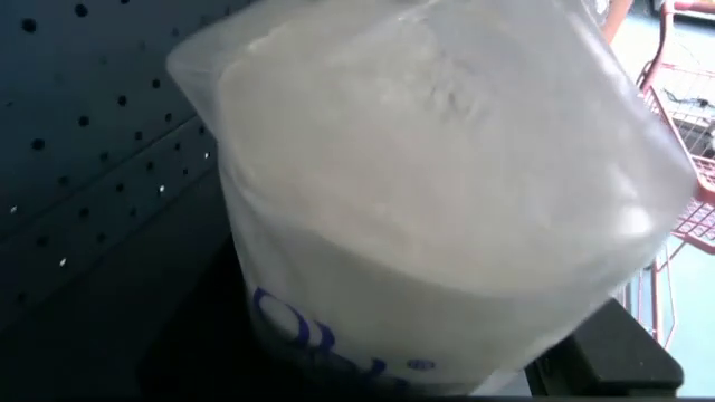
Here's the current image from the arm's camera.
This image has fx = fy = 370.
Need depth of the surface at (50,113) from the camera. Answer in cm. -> 18.9 centimetres
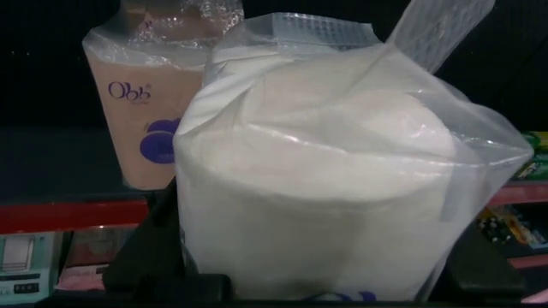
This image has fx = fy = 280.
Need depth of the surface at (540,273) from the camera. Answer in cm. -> 91.1 centimetres
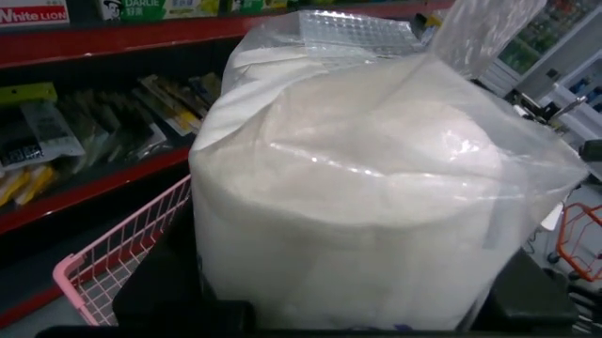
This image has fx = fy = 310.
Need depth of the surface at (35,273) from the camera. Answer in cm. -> 94.5 centimetres
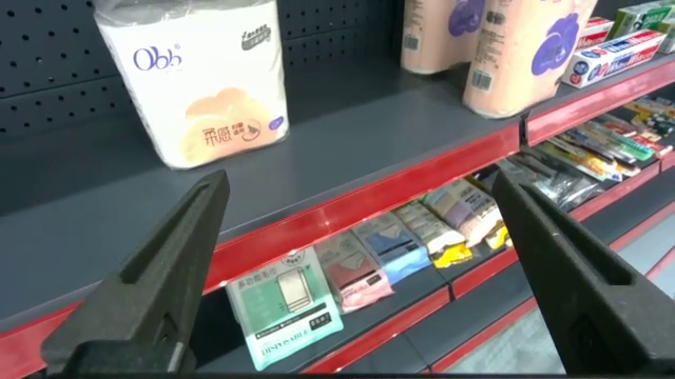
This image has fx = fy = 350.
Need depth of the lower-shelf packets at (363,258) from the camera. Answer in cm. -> 76.8 centimetres
